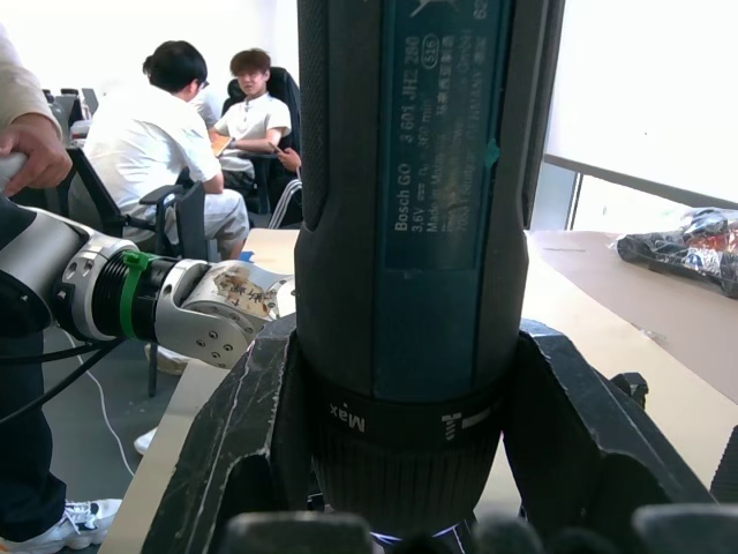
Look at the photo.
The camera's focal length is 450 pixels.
Need depth of the surface at (391, 357) from the camera. Answer in mm. Digits only.
Answer:
66
what is distance of the surface at (23, 324) to the camera
Answer in mm. Digits only.
Answer:
263
the depth at the surface at (514, 319), in mm? Digits only.
Answer:
71
Please report the distance between the lens and the surface at (96, 203). Answer in mm. Digits only.
Answer:
1259
Is the surface at (715, 259) more remote from the camera than the surface at (264, 404)?
Answer:
Yes
